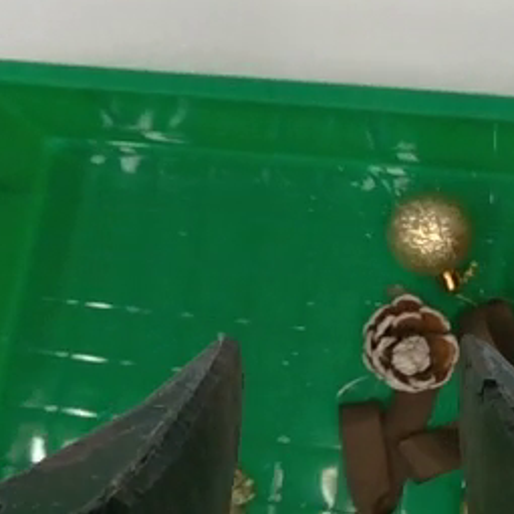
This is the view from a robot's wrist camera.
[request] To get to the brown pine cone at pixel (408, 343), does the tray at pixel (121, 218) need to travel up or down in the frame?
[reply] Down
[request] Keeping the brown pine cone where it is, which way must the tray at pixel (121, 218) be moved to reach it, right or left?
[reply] Right
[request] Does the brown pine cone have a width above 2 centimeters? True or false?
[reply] True
